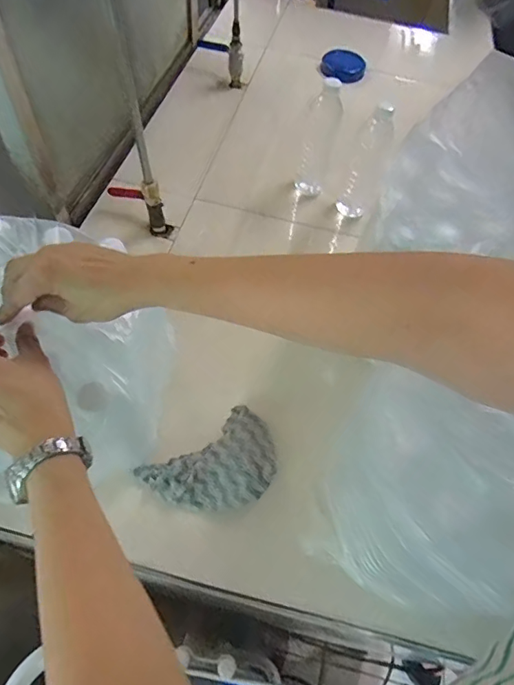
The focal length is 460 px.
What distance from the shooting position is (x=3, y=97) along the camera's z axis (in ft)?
1.87

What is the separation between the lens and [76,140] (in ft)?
2.63

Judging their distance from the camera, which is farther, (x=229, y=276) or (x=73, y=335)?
(x=73, y=335)

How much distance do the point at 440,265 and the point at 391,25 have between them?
155.9cm

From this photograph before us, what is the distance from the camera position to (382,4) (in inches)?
62.25

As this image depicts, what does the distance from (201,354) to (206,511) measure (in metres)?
0.22

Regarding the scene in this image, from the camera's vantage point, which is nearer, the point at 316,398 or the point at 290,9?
the point at 316,398

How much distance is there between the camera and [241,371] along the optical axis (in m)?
0.67

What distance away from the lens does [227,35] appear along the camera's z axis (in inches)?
42.68

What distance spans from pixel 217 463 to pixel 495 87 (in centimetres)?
50.8

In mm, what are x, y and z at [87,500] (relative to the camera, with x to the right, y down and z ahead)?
(-115, 107, 313)

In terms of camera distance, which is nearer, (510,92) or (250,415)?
(510,92)

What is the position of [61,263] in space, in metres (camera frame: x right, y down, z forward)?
(-0.151, -0.061, 0.353)

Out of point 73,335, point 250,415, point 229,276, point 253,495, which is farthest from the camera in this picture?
point 250,415

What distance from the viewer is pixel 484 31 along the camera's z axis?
1.63m

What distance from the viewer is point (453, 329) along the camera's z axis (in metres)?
0.26

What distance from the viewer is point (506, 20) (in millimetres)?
1831

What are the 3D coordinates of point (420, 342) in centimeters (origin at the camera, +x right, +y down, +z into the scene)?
(9.8, 0.0, 27.3)

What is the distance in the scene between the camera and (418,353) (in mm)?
278

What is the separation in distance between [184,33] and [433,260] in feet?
3.74

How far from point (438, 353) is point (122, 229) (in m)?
0.69

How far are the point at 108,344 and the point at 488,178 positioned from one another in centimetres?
43.4

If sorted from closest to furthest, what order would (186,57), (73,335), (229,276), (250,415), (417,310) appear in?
(417,310), (229,276), (73,335), (250,415), (186,57)
